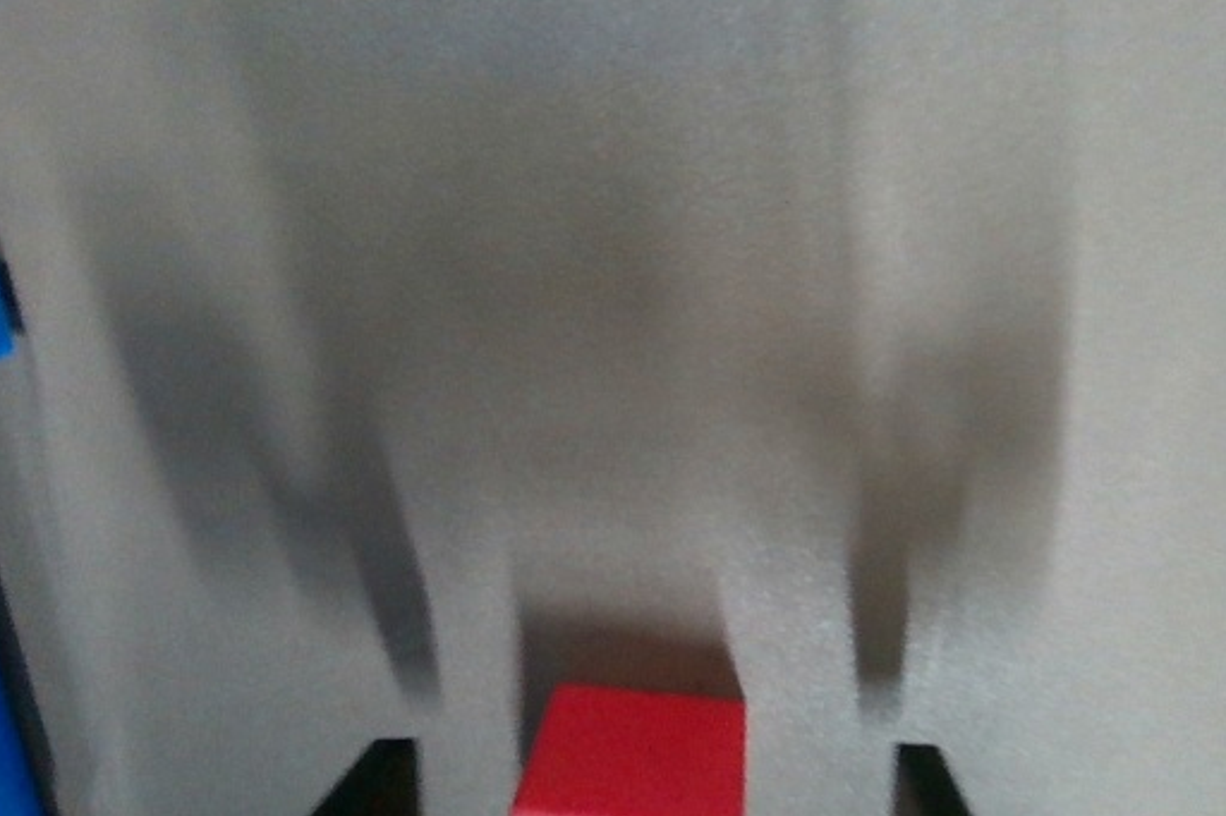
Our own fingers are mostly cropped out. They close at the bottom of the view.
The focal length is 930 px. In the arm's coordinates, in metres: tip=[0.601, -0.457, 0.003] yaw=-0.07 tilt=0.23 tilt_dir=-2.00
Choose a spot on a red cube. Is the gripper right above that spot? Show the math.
Red cube: pixel (630, 798)
Going straight down, the gripper lands at: (657, 812)
Error right in the image ≈ 0.000 m
Error up in the image ≈ 0.019 m
Image right, in the arm's axes = (cos(yaw), sin(yaw)) = (cos(-0.07), sin(-0.07)) = (0.998, -0.070)
Image up, in the arm's axes = (-sin(yaw), cos(yaw)) = (0.070, 0.998)
Move = error right · image right + error up · image up = 0.000 · (0.998, -0.070) + 0.019 · (0.070, 0.998) = (0.001, 0.019) m
New position = tip + move = (0.601, -0.457) + (0.001, 0.019) = (0.602, -0.438) m
Length of the move = √(0.001² + 0.019²) = 0.019 m
Lined up (within 0.02 m)? 0.019 < 0.02, so yes
